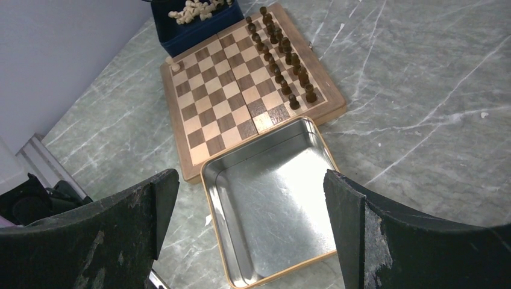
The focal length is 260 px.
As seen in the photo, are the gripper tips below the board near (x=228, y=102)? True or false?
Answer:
True.
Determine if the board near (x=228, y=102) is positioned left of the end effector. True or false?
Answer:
true
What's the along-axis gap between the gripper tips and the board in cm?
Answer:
27.4cm or so.
